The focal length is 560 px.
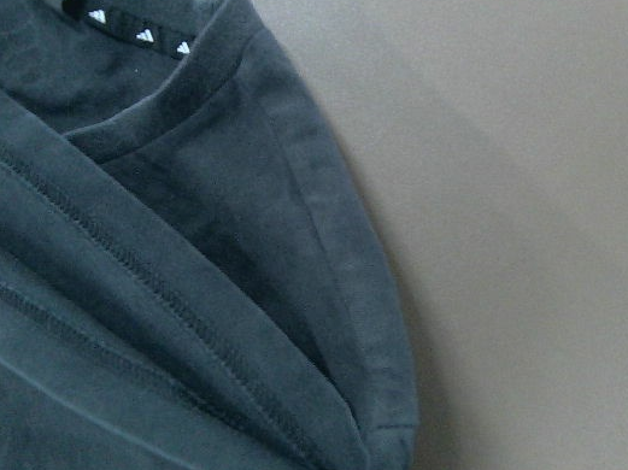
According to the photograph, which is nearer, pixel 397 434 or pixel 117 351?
pixel 397 434

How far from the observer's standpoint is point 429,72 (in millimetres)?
200

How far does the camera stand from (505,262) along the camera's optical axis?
0.644 feet

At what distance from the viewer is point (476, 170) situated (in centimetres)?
19.8

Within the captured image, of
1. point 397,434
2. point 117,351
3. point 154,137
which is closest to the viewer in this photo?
point 397,434

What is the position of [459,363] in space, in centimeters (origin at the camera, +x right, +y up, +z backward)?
(5.2, -4.6, -19.9)

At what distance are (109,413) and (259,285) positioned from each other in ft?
0.21

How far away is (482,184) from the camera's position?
197mm

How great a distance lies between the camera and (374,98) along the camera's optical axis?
20.4cm

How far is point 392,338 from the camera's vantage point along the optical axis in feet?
0.60

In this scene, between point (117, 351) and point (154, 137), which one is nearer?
point (117, 351)

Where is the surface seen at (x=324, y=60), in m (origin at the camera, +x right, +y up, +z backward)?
(0.004, 0.065, -0.207)

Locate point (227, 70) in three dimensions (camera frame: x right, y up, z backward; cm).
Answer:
(-3.3, 6.2, -20.7)

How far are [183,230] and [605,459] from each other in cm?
16.9

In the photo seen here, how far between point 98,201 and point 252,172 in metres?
0.06

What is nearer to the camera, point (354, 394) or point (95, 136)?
point (354, 394)

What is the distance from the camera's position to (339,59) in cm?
20.6

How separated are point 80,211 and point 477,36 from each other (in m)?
0.16

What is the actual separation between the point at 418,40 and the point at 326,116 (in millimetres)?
44

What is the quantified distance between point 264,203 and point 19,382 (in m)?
0.11

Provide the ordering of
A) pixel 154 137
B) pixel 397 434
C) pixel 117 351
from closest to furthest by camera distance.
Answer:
pixel 397 434 < pixel 117 351 < pixel 154 137

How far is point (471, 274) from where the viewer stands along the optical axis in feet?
0.65

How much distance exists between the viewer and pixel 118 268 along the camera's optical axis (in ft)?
0.64
